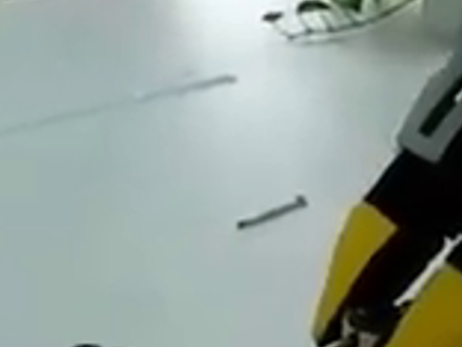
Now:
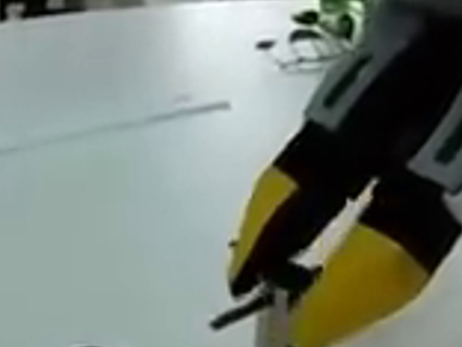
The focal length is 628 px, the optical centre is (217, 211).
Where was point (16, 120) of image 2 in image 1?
[19, 99]
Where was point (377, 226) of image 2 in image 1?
moved
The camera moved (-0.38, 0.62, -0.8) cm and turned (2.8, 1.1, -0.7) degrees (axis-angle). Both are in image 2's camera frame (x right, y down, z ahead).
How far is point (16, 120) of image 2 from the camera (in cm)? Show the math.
Match in image 1: (19, 99)
Lens distortion: too large to triangulate
Estimated depth ≈ 55.2 cm
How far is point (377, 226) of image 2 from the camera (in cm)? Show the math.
Match in image 1: it moved, so can't triangulate
Estimated depth ≈ 19.4 cm
